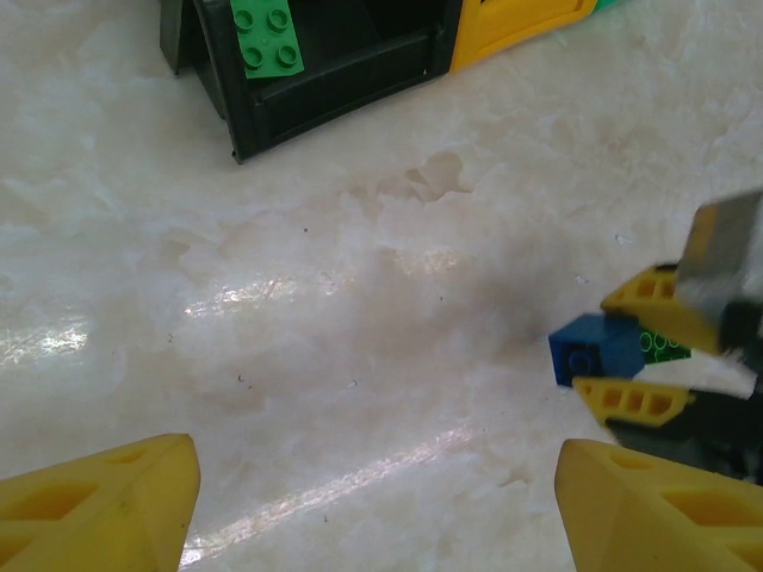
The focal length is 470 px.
### In the camera image, with column numbers increasing leftward, does the blue brick seen at (597, 346) have a larger or smaller column number than the gripper?
(1) larger
(2) smaller
2

### If this photo were flipped horizontally, left to right, would the blue brick seen at (597, 346) be on the right or left side of the green brick seen at (268, 44)?
(1) right
(2) left
2

### With y measured upward from the image's bottom edge, is the y of the green brick seen at (268, 44) less than the y of the blue brick seen at (597, 346)?
(1) yes
(2) no
2

